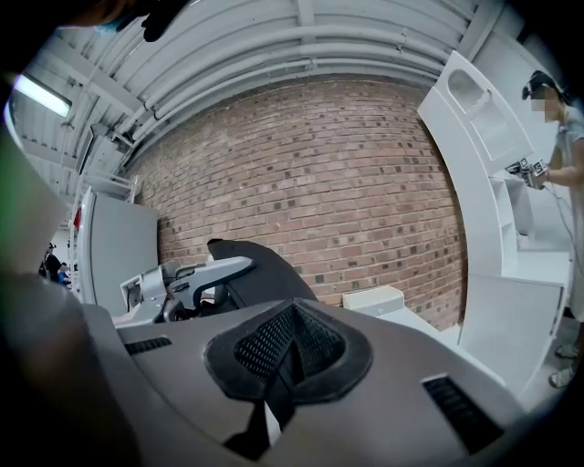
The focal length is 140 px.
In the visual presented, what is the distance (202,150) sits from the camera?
884mm

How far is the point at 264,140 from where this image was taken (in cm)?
79.7

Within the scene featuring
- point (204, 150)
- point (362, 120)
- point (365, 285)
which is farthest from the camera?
point (204, 150)

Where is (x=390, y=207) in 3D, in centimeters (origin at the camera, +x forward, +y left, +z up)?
(64.3, -52.4, 13.4)

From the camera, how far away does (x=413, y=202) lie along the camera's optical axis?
621 millimetres

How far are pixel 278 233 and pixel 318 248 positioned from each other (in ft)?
0.73

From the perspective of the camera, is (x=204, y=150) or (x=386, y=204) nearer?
(x=386, y=204)

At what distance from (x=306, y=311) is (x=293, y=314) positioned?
17 millimetres

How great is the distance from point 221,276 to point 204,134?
1.33 m

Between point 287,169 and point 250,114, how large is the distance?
0.63m

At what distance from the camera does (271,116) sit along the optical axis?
2.667 ft

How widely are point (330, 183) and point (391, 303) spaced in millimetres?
640

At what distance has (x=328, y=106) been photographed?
29.65 inches

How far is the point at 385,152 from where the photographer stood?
26.31 inches

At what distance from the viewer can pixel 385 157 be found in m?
0.67

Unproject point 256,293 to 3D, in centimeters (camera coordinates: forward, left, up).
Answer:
(15.4, 4.2, -7.3)

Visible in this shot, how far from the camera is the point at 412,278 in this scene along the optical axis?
58.8 cm

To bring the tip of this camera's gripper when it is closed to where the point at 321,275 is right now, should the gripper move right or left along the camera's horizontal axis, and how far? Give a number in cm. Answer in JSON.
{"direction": "right", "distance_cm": 15.5}

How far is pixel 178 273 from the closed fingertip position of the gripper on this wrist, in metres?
0.15

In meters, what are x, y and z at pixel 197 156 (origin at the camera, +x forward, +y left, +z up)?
(0.887, 0.752, 0.605)

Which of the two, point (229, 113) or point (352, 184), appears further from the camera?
point (229, 113)

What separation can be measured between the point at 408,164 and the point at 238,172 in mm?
1057

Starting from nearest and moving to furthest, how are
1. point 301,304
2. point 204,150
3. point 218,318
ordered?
point 218,318
point 301,304
point 204,150

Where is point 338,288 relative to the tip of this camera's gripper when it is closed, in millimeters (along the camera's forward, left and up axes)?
(544, -239, -233)

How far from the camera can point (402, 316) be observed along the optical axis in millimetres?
409

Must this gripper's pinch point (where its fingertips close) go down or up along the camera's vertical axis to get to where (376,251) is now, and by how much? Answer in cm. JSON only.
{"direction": "down", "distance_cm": 4.3}

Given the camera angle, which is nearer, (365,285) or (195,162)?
(365,285)
